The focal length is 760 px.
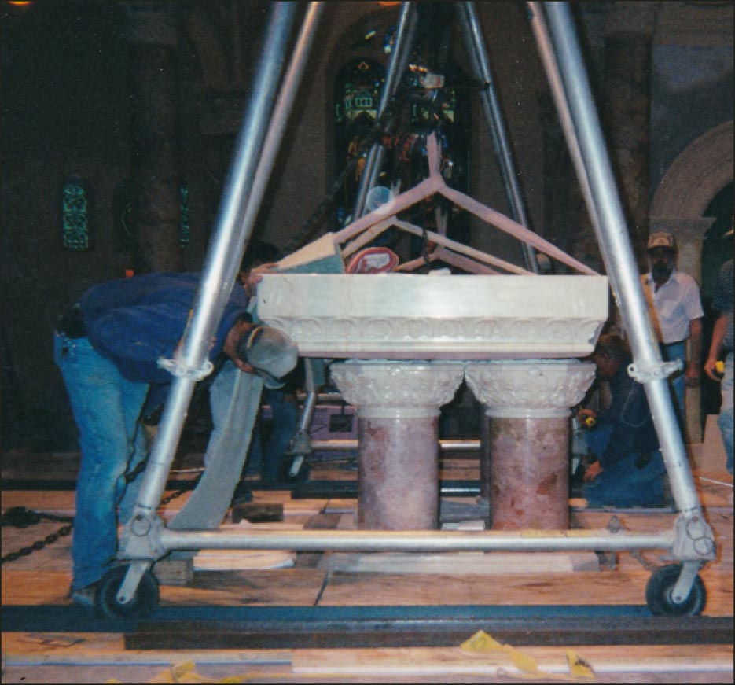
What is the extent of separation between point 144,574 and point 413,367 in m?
1.18

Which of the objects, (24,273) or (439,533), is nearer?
(439,533)

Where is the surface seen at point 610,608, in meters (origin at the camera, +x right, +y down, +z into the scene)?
(0.75, 0.82, 2.36)

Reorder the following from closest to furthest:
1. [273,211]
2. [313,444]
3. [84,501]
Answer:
[84,501] < [313,444] < [273,211]

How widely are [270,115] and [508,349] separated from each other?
3.52ft

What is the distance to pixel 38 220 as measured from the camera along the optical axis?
10.2 m

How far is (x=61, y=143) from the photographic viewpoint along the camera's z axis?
1027 cm

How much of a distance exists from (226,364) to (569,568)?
1.67 meters

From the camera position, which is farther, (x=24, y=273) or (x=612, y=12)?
(x=24, y=273)

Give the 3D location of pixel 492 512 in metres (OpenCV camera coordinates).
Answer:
(0.48, 0.66, 2.95)

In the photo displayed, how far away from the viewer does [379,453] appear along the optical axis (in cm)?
288

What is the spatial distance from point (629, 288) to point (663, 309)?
2755 millimetres

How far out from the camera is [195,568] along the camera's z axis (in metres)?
3.08

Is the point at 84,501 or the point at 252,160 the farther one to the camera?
the point at 84,501

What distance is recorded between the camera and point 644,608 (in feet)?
7.78

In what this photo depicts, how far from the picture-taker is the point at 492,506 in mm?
2957

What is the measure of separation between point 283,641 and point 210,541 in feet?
1.19

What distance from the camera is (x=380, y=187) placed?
3861 millimetres

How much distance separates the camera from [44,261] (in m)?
10.1

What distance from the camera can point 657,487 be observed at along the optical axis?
4281 mm

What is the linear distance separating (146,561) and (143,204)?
5621 mm

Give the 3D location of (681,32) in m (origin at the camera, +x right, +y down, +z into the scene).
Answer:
(3.41, -3.36, 8.27)

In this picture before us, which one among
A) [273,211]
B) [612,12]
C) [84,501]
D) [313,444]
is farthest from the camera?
[273,211]
